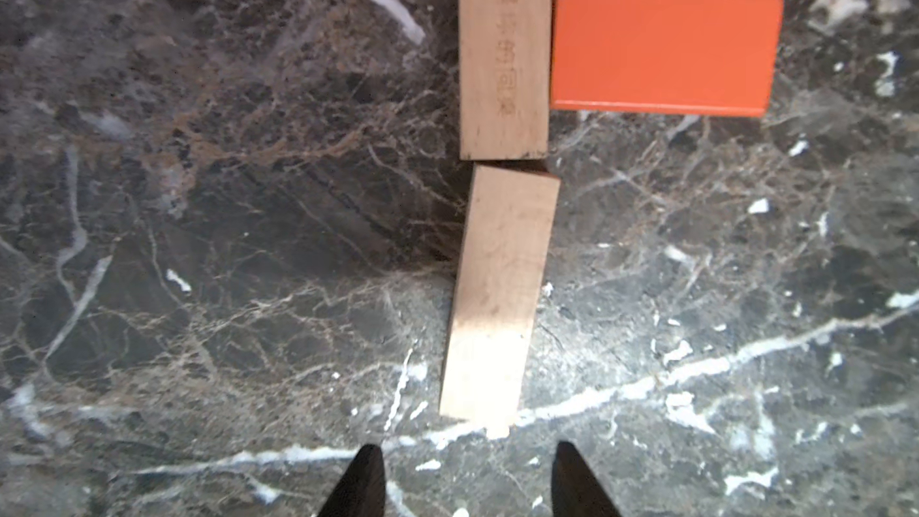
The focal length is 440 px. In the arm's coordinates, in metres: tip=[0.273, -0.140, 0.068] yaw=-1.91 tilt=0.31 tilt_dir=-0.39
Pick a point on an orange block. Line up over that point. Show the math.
Orange block: pixel (650, 51)
Where the gripper would land: (460, 367)
Gap right in the picture ≈ 0.052 m
Gap up in the picture ≈ 0.087 m
Picture right, in the arm's axes = (cos(yaw), sin(yaw)) = (cos(-1.91), sin(-1.91)) = (-0.333, -0.943)
Picture up, in the arm's axes = (-sin(yaw), cos(yaw)) = (0.943, -0.333)
Move = gap right · picture right + gap up · picture up = 0.052 · (-0.333, -0.943) + 0.087 · (0.943, -0.333) = (0.065, -0.078) m
Target = tip + move = (0.273, -0.140) + (0.065, -0.078) = (0.338, -0.218) m
Distance to move = √(0.065² + (-0.078)²) = 0.102 m
Lined up already (within 0.02 m)? 0.102 ≥ 0.02, so no
